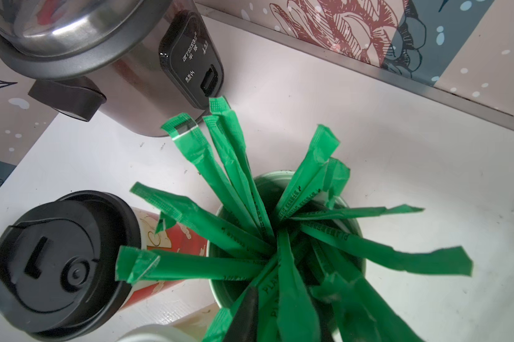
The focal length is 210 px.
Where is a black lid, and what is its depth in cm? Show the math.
Location: (57, 293)
Opposite edges: (43, 204), (91, 330)
Size in the image = sqrt((91 - 43)^2 + (330 - 204)^2) = 135 px
True size ≈ 8.1 cm
Distance = focal length * true size / size in the image = 210 * 8.1 / 135 = 12.6 cm
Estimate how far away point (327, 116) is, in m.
0.331
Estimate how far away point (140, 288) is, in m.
0.153
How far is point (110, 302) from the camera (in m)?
0.129
